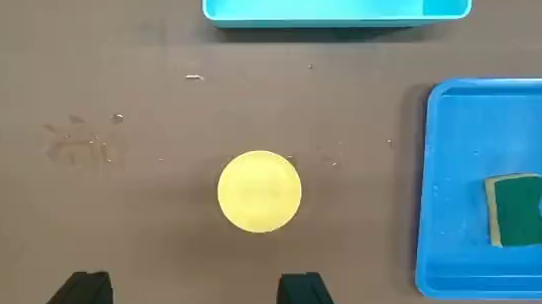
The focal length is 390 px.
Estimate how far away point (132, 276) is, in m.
0.622
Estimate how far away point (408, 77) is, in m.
0.572
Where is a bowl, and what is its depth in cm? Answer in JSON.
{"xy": [260, 191], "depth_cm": 56.0}
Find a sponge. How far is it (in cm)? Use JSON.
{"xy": [514, 209], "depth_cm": 56.5}
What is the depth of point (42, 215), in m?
0.610
